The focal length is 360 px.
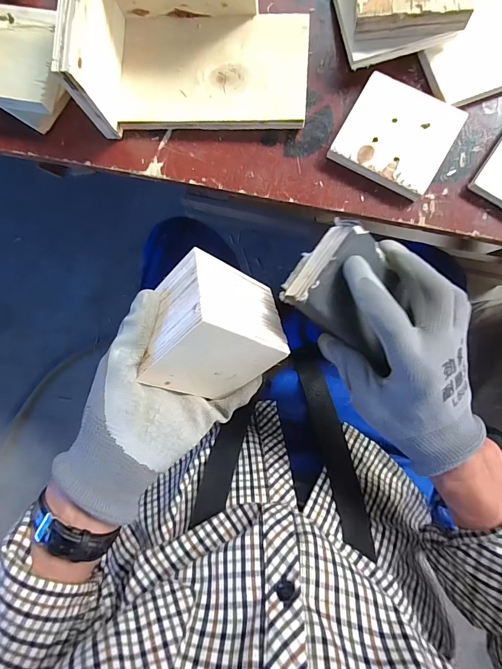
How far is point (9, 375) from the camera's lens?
996 millimetres

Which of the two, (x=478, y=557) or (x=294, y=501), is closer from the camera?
(x=478, y=557)

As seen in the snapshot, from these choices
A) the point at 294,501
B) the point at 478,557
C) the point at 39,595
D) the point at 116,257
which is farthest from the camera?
the point at 116,257

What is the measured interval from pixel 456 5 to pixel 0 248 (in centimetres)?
115.3

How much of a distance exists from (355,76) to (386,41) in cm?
3.4

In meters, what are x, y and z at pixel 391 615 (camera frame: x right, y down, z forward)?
(0.091, 0.181, 0.261)

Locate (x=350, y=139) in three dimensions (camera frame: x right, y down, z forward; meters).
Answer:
(0.087, -0.174, 0.304)

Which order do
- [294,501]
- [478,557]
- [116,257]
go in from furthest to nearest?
[116,257]
[294,501]
[478,557]

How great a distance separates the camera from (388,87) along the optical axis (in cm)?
30.0

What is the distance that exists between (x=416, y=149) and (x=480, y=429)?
0.766ft

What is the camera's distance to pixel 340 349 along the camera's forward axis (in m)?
0.293

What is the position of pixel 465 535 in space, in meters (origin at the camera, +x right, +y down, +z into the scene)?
(0.159, 0.148, 0.294)

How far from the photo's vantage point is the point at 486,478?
0.288 meters

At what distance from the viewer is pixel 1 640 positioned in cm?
24.7

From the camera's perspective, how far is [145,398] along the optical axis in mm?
292

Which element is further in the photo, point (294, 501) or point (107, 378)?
point (294, 501)

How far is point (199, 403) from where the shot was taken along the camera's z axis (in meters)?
0.320

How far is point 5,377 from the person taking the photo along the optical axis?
3.266 feet

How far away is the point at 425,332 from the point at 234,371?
5.86 inches

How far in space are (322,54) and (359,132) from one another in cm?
9.0

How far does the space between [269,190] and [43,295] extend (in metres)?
0.942

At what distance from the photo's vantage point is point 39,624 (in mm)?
255

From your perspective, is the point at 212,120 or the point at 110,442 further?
the point at 212,120
